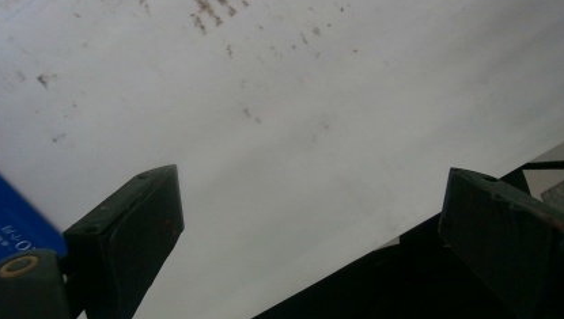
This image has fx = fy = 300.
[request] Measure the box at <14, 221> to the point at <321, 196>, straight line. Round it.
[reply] 9 inches
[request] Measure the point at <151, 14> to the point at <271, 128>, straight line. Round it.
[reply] 5 inches
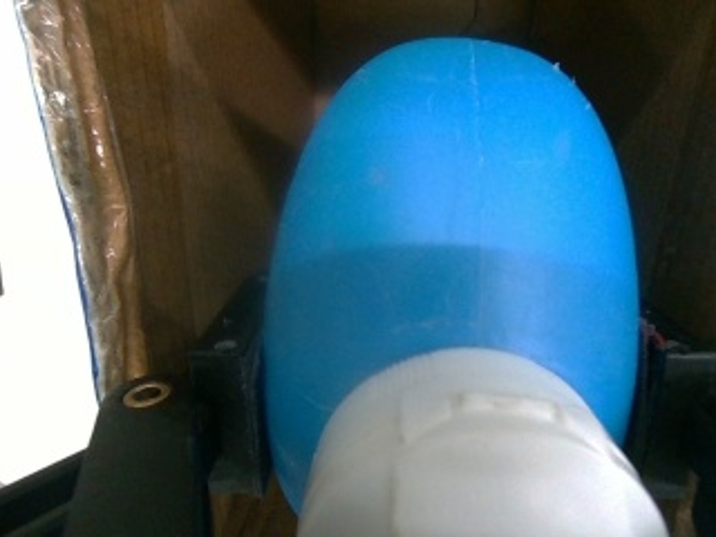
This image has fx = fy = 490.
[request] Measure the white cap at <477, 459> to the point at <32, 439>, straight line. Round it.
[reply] 14 inches
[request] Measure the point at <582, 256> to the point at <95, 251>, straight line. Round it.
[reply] 3 inches
